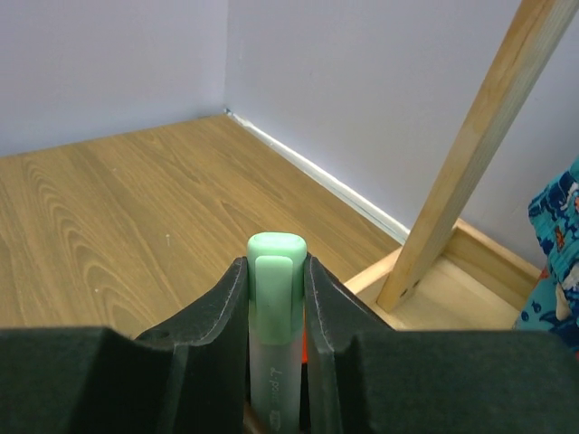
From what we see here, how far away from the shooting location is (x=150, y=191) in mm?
456

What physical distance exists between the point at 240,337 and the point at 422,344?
84 mm

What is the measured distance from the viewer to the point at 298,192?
500 mm

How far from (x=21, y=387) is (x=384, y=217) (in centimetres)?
48.2

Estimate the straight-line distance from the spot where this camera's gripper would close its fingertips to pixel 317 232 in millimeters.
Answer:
291

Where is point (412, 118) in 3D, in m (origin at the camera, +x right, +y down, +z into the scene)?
(0.143, -0.119, 0.422)

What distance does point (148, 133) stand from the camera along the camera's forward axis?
569mm

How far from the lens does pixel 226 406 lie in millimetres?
89

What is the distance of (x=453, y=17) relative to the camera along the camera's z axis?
1.150 ft

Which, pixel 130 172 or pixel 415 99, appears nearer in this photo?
pixel 415 99

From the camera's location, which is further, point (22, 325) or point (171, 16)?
point (171, 16)

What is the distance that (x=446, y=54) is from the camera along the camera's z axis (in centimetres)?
36.8

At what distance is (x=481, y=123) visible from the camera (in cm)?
22.4

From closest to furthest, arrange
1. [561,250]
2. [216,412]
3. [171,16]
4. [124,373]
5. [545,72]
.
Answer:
[124,373] → [216,412] → [561,250] → [545,72] → [171,16]

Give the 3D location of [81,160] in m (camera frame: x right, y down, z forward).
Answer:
(-0.290, -0.081, 0.486)

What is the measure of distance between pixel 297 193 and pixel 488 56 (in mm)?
269

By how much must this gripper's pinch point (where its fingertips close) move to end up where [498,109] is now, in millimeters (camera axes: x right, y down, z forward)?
(133, -87, 67)

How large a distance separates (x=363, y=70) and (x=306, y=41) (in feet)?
0.358

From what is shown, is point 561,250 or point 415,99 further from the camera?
point 415,99

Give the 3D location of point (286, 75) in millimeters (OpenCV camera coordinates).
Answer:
(-9, -226, 559)

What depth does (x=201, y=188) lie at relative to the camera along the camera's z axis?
1.556 ft

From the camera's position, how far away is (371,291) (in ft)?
1.072

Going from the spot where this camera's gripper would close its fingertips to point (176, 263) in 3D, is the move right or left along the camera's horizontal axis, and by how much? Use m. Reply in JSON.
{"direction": "left", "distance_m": 0.114}

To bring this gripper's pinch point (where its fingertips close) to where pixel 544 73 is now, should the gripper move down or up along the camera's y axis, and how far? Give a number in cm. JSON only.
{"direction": "up", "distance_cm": 14.9}

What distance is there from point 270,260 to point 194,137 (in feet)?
1.619

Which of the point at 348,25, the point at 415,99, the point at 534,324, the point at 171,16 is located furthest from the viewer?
the point at 171,16

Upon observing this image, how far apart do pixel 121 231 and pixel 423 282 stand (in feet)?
1.109
